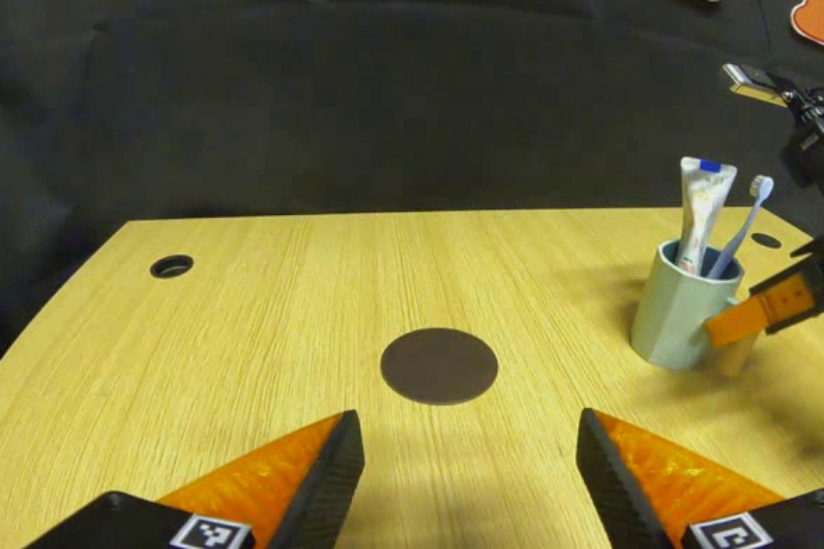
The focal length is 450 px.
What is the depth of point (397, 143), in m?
0.576
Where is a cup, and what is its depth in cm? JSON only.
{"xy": [685, 298], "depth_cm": 33.9}
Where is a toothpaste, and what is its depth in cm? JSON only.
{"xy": [710, 176], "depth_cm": 33.1}
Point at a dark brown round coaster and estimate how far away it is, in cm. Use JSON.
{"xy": [436, 358], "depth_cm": 36.8}
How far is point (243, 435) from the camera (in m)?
0.267
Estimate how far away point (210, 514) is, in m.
0.072
